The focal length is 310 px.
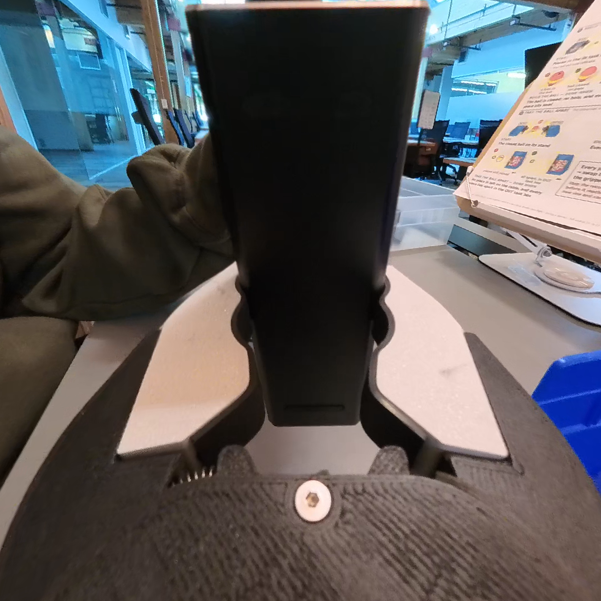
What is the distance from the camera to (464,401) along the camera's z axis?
0.231 feet

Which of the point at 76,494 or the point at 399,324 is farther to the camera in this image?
the point at 399,324

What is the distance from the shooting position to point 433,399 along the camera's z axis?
71mm

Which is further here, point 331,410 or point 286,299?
point 331,410

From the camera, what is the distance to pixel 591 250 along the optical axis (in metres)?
0.321

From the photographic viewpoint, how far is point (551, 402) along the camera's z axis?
6.38 inches

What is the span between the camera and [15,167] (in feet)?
0.968

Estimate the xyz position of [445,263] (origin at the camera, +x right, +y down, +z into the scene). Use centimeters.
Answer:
(25.4, -6.6, 51.8)

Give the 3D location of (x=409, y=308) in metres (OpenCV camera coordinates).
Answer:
(0.036, 0.002, 0.099)

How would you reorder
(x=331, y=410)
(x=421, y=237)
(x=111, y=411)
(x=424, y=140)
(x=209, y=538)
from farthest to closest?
(x=424, y=140) > (x=421, y=237) > (x=331, y=410) > (x=111, y=411) > (x=209, y=538)

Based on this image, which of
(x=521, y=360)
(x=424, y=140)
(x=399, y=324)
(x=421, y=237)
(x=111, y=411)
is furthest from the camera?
(x=424, y=140)

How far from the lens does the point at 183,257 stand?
30.8 cm

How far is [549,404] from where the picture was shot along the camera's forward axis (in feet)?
0.532

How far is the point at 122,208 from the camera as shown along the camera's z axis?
0.290 meters

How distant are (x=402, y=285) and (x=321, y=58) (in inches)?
2.90

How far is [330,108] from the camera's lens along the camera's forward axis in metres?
0.070

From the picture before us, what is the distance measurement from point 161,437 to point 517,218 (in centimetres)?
47.0

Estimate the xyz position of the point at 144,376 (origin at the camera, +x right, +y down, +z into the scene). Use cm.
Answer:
(-3.8, 1.9, 7.9)

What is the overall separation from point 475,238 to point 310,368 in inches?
25.80

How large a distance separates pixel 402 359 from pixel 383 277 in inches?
1.29

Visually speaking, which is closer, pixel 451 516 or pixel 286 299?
pixel 451 516

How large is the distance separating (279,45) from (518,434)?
0.096 metres

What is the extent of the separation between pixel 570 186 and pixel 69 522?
0.509 metres
